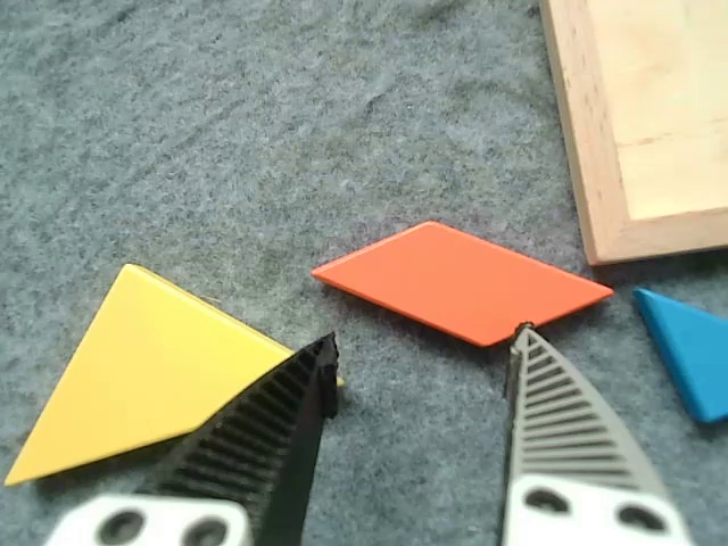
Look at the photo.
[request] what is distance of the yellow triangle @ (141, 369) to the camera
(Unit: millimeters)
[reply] 134 millimeters
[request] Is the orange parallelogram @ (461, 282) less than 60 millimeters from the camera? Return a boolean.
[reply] false
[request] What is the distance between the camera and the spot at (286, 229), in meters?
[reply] 0.144 meters
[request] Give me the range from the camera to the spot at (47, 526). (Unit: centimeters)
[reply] 14.2 centimeters
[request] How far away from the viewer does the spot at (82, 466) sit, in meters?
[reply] 0.142 meters
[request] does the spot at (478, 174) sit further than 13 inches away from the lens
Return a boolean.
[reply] false
